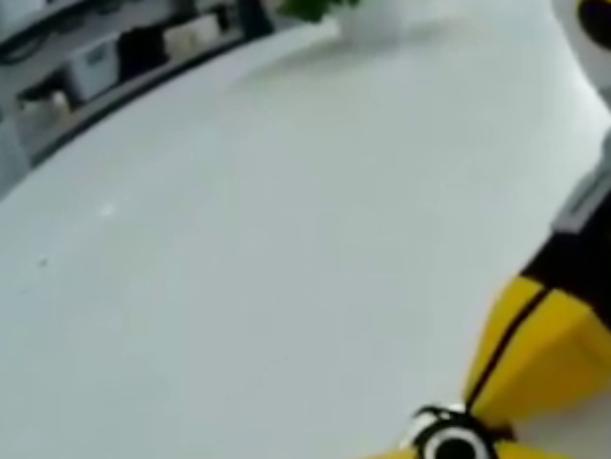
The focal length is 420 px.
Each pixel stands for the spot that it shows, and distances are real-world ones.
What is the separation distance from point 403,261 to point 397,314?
0.038 meters

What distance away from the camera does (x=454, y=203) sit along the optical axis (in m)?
0.247

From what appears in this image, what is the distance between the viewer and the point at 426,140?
12.98 inches

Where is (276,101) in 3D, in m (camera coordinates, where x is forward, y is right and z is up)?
(0.547, -0.046, 0.169)

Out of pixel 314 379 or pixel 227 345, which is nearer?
pixel 314 379

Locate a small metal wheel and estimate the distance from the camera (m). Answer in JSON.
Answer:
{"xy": [454, 456], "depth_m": 0.109}

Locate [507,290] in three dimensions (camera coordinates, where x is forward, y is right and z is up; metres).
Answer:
(0.130, 0.068, -0.021)

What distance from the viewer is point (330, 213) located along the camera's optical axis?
27.9 centimetres

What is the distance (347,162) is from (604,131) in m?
0.216

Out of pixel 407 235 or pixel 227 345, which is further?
pixel 407 235

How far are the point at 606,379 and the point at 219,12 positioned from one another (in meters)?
2.888

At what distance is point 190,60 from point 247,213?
7.466 ft

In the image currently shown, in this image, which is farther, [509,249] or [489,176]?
[489,176]

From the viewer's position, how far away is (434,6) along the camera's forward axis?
1046mm

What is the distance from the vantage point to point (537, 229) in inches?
8.05

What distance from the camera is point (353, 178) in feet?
1.013

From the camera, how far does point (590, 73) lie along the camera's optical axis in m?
0.123

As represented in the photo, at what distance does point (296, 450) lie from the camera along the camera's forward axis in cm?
15.1
